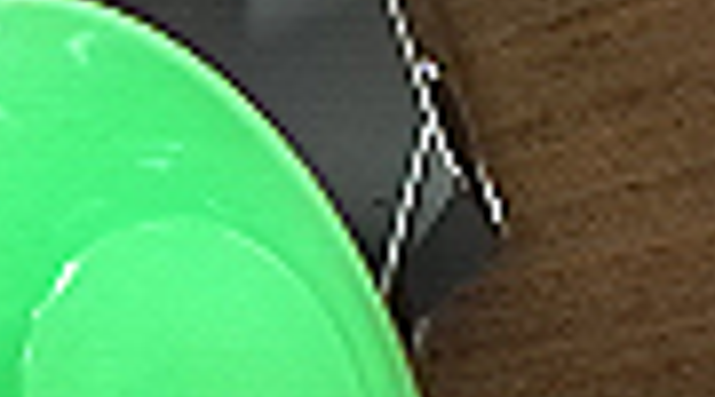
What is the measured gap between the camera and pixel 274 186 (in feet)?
0.475

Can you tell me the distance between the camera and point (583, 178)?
0.670 m

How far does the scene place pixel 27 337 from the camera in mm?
185

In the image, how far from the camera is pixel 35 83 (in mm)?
162

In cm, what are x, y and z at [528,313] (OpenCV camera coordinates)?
(15.7, 10.8, 67.7)

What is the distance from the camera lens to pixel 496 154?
674 millimetres

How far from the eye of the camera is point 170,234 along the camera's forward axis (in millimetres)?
179

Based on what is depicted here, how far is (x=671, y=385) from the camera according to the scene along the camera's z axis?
658mm

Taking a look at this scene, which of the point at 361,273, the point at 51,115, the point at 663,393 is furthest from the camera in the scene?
the point at 663,393

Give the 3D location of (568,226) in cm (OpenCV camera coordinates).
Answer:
(19.0, 2.6, 67.3)

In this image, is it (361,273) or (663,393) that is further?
(663,393)

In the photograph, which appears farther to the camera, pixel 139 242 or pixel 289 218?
pixel 139 242

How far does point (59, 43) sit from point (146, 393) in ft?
0.281

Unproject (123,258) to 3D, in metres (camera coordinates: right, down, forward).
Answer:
(-0.061, 0.015, 0.181)

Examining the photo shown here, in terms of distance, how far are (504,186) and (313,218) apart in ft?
1.841

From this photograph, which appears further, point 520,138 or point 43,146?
point 520,138

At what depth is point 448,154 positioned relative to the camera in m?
0.484

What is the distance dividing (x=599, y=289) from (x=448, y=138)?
26.3cm

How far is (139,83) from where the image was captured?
5.94 inches

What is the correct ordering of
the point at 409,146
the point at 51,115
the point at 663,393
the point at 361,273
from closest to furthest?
1. the point at 361,273
2. the point at 51,115
3. the point at 409,146
4. the point at 663,393

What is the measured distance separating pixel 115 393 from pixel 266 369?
1.67 inches

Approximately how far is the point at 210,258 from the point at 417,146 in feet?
1.038

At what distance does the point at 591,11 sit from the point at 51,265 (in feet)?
1.947
